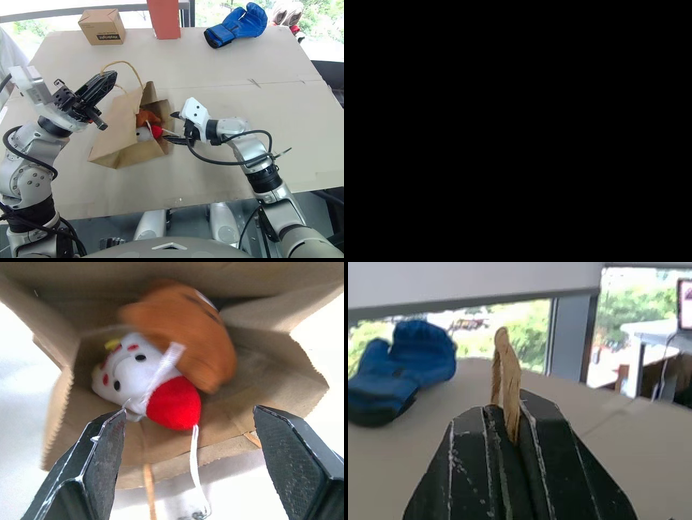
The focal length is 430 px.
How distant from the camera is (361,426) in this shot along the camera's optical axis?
1.852ft

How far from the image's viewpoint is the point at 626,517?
0.064m

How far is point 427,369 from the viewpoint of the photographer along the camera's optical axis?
69.6 centimetres

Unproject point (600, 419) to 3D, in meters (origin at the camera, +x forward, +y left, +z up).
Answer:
(0.653, -0.117, -0.043)

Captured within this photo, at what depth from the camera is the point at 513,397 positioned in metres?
0.083

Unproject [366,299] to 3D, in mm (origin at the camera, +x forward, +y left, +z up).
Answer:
(845, 318, 190)

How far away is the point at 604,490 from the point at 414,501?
0.096 ft

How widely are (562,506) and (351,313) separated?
857 mm

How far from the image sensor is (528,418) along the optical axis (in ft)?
0.248

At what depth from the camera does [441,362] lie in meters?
0.728

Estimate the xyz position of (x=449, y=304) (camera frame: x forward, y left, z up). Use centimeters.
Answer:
(102.4, 17.4, 21.3)

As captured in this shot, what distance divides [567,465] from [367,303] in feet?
2.848

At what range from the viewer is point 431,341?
2.373ft

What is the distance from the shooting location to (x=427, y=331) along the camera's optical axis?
2.340 ft

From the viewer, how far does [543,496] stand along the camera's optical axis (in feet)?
0.206
